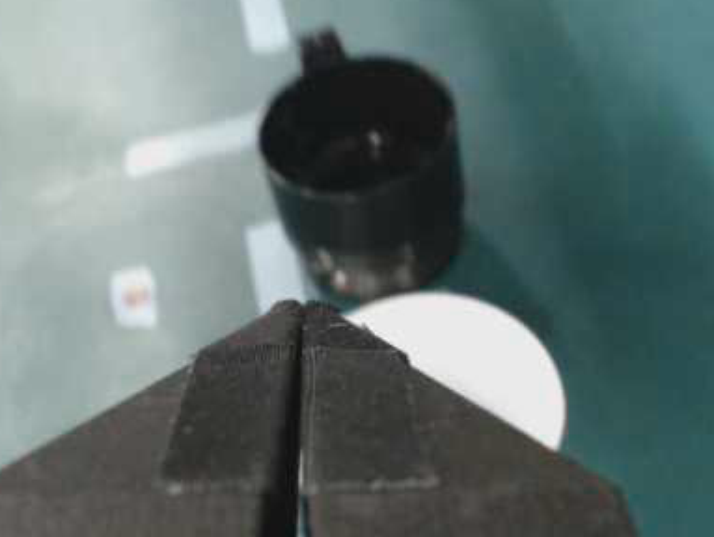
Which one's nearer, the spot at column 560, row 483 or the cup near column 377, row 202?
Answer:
The spot at column 560, row 483
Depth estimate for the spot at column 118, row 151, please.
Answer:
About 53.1 cm
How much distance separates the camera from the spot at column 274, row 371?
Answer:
About 12.3 cm
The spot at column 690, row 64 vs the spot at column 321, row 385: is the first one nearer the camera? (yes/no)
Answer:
No
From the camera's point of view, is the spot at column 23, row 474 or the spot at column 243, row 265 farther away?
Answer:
The spot at column 243, row 265
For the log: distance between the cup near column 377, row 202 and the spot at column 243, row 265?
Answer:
About 9.1 cm
